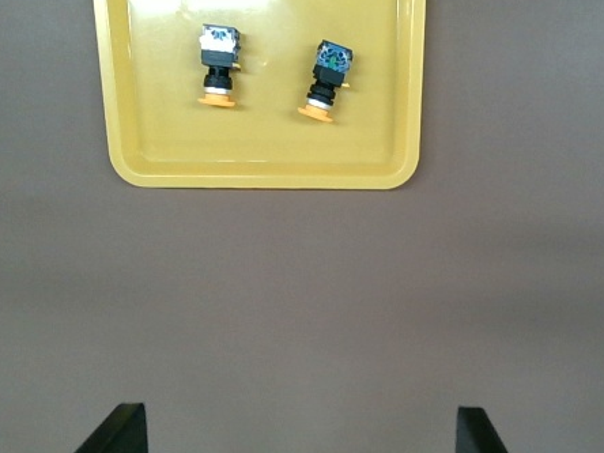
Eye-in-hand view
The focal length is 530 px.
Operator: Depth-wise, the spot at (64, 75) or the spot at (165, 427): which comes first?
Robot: the spot at (64, 75)
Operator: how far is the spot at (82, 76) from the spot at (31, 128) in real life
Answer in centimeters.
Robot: 8.5 centimetres
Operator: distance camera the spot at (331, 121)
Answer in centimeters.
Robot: 55.7 centimetres
